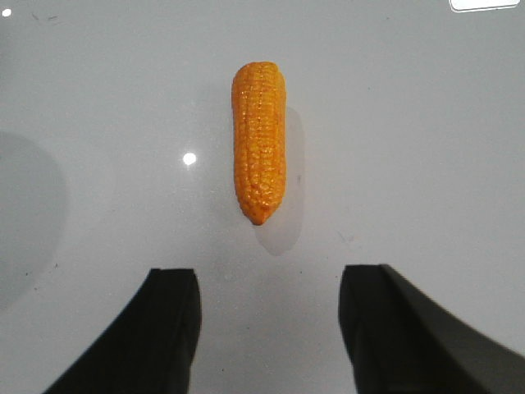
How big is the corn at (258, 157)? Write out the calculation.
Real size ~ 12.9 cm
Opposite edges: (258, 62), (258, 224)
Size in the image = 224 - 62 = 162 px
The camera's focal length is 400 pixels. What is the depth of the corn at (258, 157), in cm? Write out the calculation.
Depth = focal length * real size / size in the image = 400 * 12.9 / 162 = 31.9 cm
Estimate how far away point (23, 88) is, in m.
0.396
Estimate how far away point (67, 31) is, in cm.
42.5
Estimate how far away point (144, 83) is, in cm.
38.4
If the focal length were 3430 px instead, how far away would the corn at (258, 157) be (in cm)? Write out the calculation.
Depth = focal length * real size / size in the image = 3430 * 12.9 / 162 = 273.1 cm
